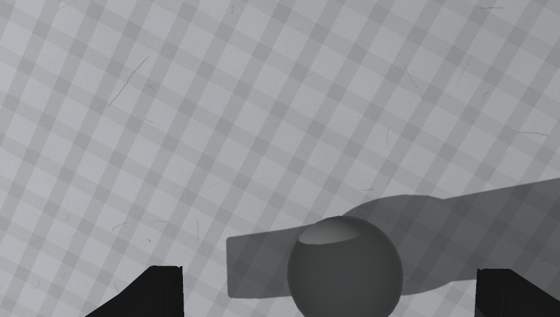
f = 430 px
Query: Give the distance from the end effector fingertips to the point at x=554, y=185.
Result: Roughly 8.1 centimetres
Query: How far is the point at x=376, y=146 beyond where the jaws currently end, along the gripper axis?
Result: Roughly 1.7 centimetres
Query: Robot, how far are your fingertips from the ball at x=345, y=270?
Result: Roughly 2.2 centimetres
